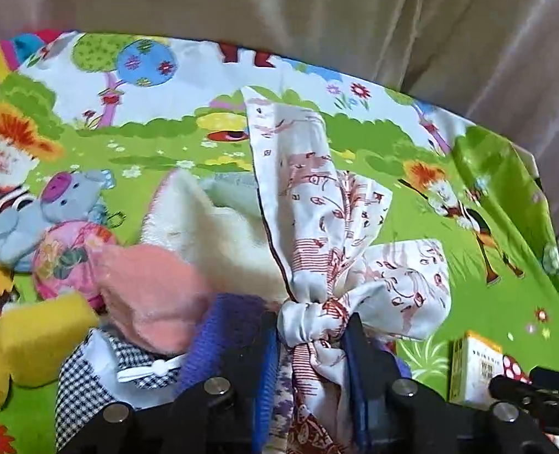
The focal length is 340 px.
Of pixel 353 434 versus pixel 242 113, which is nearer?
pixel 353 434

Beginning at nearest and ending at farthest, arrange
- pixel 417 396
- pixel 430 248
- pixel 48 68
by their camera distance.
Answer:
pixel 417 396 < pixel 430 248 < pixel 48 68

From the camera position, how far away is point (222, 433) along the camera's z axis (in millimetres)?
67

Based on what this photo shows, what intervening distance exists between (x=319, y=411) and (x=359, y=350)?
23 millimetres

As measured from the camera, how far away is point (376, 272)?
0.464 feet

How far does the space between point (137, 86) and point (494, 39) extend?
0.660 m

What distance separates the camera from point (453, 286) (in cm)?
34.6

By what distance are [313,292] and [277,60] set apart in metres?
0.537

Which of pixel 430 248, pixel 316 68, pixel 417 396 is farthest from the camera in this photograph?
pixel 316 68

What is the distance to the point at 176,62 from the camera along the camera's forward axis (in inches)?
19.14

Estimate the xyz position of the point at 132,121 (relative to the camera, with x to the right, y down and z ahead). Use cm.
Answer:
(-19.6, -13.8, 40.3)

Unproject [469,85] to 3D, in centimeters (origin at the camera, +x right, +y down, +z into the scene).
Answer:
(40.4, -31.1, 60.3)

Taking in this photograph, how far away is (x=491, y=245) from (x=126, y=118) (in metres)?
0.551

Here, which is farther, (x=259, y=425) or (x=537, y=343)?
(x=537, y=343)

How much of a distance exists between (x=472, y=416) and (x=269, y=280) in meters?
0.160

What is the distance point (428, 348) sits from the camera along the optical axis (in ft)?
0.908

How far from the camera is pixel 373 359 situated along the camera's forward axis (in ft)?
0.298

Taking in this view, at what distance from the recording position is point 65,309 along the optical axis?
0.541 feet

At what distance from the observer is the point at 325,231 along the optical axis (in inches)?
4.88

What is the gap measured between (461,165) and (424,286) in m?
0.522

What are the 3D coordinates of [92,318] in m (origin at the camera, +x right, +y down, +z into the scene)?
(-0.112, 0.053, 0.174)

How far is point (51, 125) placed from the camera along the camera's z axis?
0.341 m

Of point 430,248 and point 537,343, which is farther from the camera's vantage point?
point 537,343
